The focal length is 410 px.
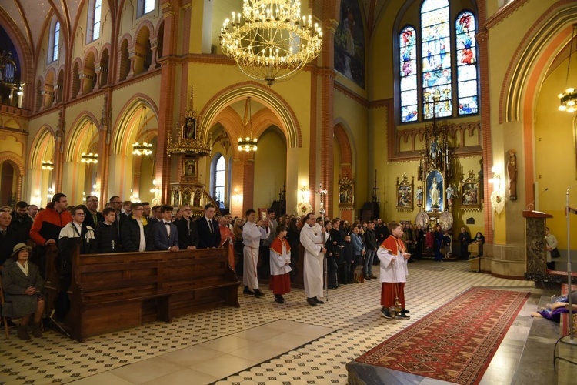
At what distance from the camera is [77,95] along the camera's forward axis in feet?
71.5

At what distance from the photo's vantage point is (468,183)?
60.8 feet

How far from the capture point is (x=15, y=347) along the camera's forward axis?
5070mm

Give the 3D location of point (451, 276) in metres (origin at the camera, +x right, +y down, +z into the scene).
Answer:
(5.06, 2.60, 12.70)

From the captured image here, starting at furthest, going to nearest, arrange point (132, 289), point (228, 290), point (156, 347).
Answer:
point (228, 290), point (132, 289), point (156, 347)

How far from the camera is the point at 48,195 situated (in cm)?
2391

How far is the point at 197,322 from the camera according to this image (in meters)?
6.43

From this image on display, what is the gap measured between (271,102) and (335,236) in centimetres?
767

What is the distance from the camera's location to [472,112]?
19.2m

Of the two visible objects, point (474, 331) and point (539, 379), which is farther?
point (474, 331)

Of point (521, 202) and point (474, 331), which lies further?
point (521, 202)

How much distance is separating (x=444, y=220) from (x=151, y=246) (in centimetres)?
1489

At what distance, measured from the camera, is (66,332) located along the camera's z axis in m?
5.55

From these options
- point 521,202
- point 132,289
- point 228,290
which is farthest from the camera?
point 521,202

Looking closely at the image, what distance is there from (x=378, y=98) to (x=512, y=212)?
450 inches

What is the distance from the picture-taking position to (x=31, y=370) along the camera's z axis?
429cm

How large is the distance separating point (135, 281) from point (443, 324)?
4.76m

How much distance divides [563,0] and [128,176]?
1762 cm

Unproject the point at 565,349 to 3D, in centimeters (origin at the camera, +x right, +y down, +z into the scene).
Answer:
(286, 161, 421)

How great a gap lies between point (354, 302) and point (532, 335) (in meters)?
3.53

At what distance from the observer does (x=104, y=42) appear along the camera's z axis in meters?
20.4

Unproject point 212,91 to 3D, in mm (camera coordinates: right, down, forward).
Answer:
(-2884, -3850, 15539)

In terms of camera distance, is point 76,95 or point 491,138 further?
point 76,95
